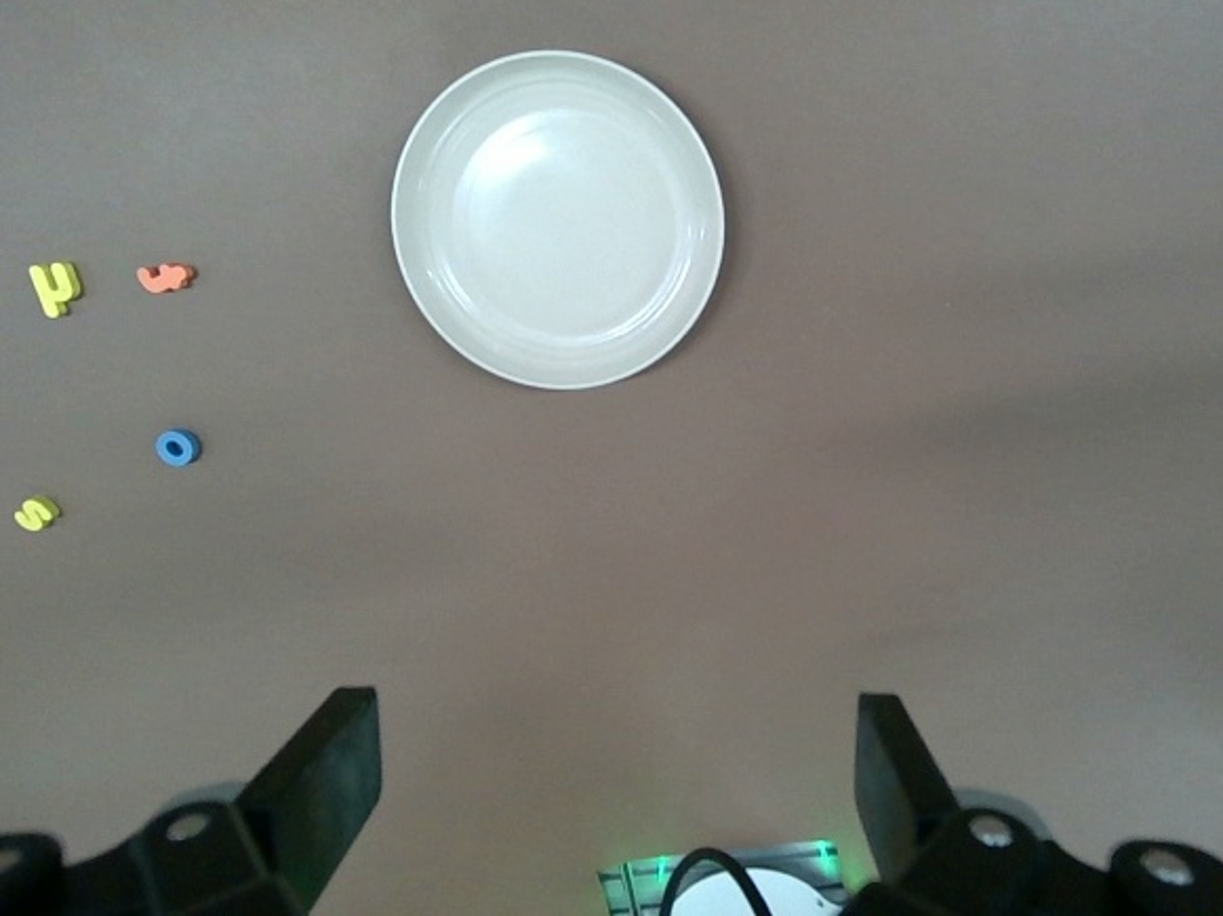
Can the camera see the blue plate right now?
No.
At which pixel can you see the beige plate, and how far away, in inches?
(558,217), 19.8 inches
